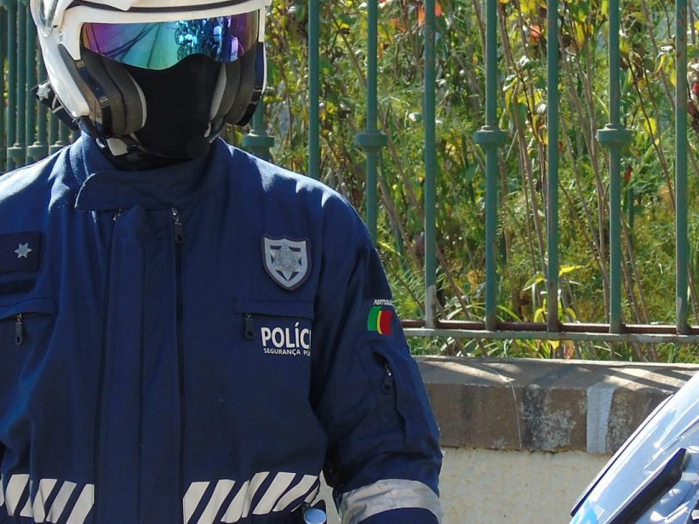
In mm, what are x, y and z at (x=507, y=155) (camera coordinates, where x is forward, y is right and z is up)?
(10094, 416, 282)

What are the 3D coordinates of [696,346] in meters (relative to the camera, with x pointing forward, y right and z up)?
(8.20, 0.74, -0.18)

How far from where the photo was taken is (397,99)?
1117 cm

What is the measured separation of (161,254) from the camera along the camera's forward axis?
5.21 metres

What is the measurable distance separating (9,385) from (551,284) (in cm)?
327

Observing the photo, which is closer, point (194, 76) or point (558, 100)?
point (194, 76)

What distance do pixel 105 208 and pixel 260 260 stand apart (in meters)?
0.23

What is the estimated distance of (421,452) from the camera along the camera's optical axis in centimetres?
539

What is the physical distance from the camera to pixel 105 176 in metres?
5.34

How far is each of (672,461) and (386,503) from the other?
70 centimetres

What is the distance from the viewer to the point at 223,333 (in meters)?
5.18

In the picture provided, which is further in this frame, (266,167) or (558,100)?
(558,100)

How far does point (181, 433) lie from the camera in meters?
5.09

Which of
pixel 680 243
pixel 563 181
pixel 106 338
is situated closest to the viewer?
pixel 106 338

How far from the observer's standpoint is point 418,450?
17.7ft

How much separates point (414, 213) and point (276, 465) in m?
5.16

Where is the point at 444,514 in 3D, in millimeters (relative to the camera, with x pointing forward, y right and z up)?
(8164, 202, -540)

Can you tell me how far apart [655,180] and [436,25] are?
75 centimetres

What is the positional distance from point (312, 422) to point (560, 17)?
4.12 m

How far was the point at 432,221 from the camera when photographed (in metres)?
8.68

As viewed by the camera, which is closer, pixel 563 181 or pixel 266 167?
pixel 266 167

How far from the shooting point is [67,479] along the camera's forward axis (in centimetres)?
510

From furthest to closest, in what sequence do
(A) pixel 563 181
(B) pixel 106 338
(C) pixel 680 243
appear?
1. (A) pixel 563 181
2. (C) pixel 680 243
3. (B) pixel 106 338
